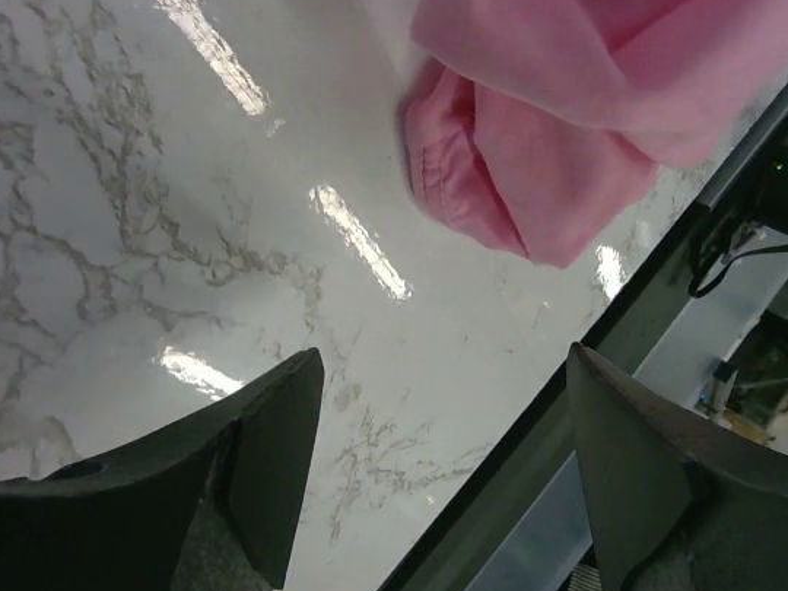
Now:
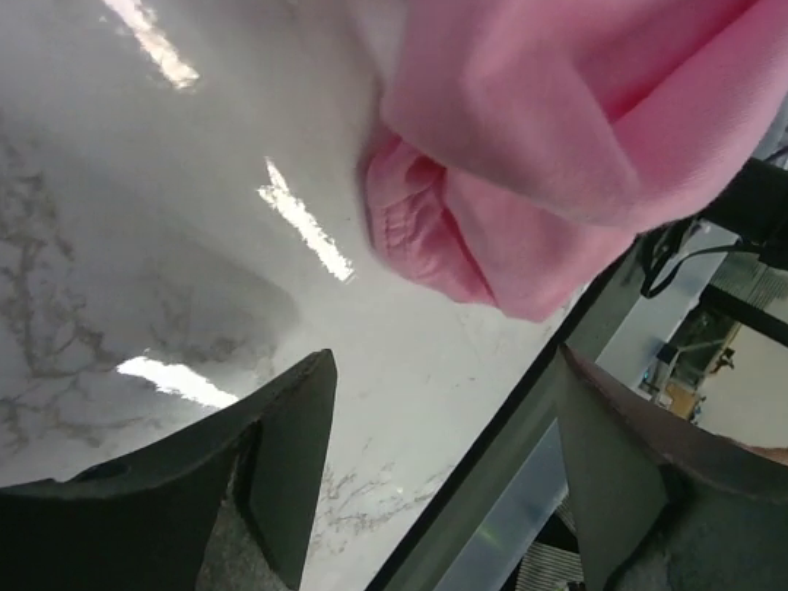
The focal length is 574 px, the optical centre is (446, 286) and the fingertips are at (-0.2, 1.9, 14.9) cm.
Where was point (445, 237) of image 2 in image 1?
[477, 183]
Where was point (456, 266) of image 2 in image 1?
[487, 211]
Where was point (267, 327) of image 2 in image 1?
[315, 250]
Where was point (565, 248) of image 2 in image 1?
[583, 186]
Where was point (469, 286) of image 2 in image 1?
[499, 232]
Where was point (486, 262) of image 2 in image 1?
[513, 203]
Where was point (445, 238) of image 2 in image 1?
[477, 184]
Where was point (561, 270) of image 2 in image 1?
[581, 208]
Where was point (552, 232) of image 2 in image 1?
[570, 170]
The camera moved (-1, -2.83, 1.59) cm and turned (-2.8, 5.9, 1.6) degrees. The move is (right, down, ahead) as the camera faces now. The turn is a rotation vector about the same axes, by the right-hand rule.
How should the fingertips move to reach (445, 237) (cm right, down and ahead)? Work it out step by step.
In image 1: (477, 183)
Lens distortion: small
Corrected for the turn = (477, 183) rotated by (2.8, -5.9, -1.6) degrees = (415, 154)
Parallax in y = 154 - 237 = -83 px
Pixels from centre = 154 - 286 = -132 px
Depth = (focal length * move down - pixels from centre * move ahead) / parallax = (574 * (-2.83) - (-132) * 1.59) / (-83) = (-1624.42 - (-209.88)) / (-83) = -1414.54 / (-83) = 17.0 cm
Right of the camera = (x - centre x) * depth / focal length = (445 - 446) * 17.0 / 574 = 0.0 cm
Down from the camera = (y - centre y) * depth / focal length = (237 - 286) * 17.0 / 574 = -1.5 cm
From the fingertips = (right, down, depth) - fingertips = (0.0, -1.5, 17.0) - (-0.2, 1.9, 14.9) = (0.2, -3.4, 2.1) cm
Would closing now pinch that exact spot? no
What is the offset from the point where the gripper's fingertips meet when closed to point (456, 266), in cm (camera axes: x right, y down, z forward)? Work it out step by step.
In image 1: (487, 211)
Lens distortion: small
Corrected for the turn = (487, 211) rotated by (2.8, -5.9, -1.6) degrees = (425, 182)
Parallax in y = 182 - 266 = -84 px
Pixels from centre = 182 - 286 = -104 px
Depth = (focal length * move down - pixels from centre * move ahead) / parallax = (574 * (-2.83) - (-104) * 1.59) / (-84) = (-1624.42 - (-165.36)) / (-84) = -1459.06 / (-84) = 17.4 cm
Right of the camera = (x - centre x) * depth / focal length = (456 - 446) * 17.4 / 574 = 0.3 cm
Down from the camera = (y - centre y) * depth / focal length = (266 - 286) * 17.4 / 574 = -0.6 cm
From the fingertips = (right, down, depth) - fingertips = (0.3, -0.6, 17.4) - (-0.2, 1.9, 14.9) = (0.5, -2.5, 2.5) cm
Would closing now pinch that exact spot? no
